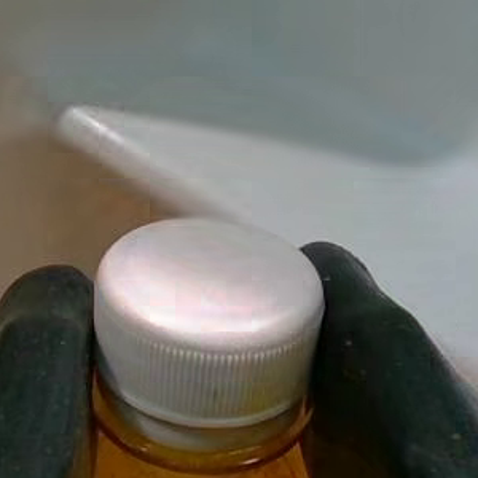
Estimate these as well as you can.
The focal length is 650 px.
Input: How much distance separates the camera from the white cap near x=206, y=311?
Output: Close to 0.07 metres.
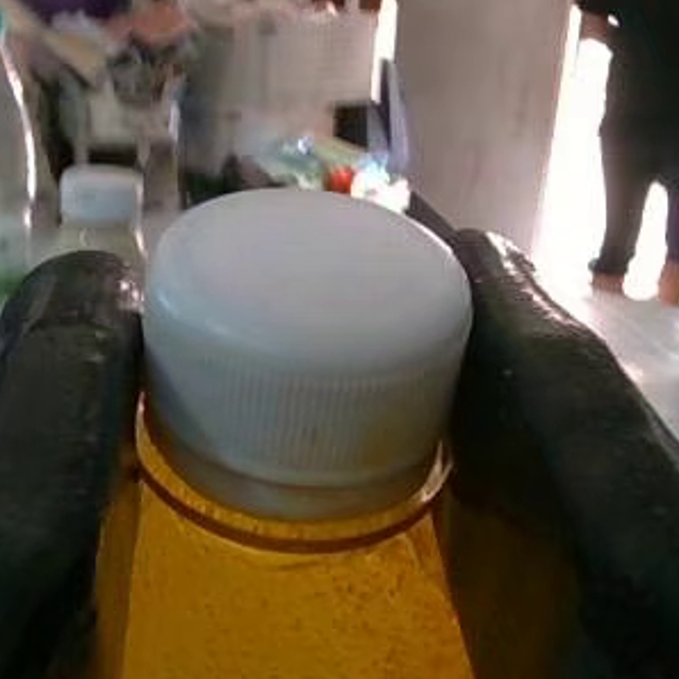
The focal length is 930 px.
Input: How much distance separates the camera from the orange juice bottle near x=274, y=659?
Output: Close to 0.08 metres.
